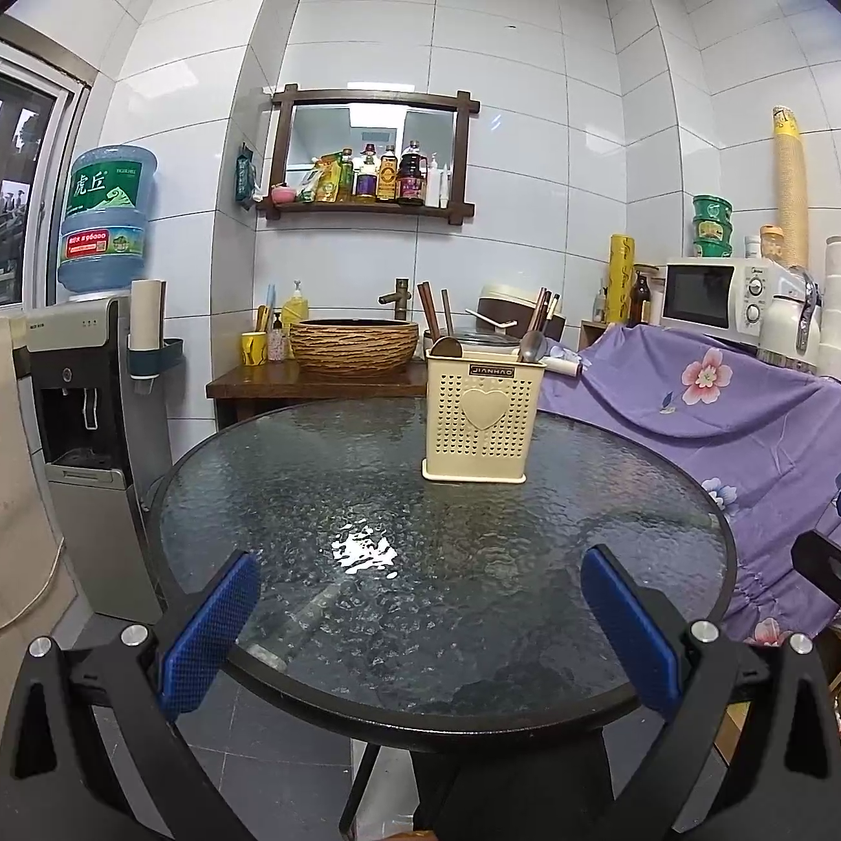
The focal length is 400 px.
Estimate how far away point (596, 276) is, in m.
1.445
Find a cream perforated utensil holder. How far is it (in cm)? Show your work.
Position in the image: (482, 398)
Edge pixels: (427, 414), (534, 419)
Span in pixels = sqrt((534 - 427)**2 + (419 - 414)**2) = 107 px
Real span ~ 13.1 cm
Depth = focal length * real span / span in pixels = 400 * 13.1 / 107 = 49.0 cm
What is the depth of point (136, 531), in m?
0.815
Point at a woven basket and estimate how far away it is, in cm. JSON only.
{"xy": [335, 345], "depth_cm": 100.0}
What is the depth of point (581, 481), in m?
0.520
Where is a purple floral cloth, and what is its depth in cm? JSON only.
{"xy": [634, 389], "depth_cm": 100.3}
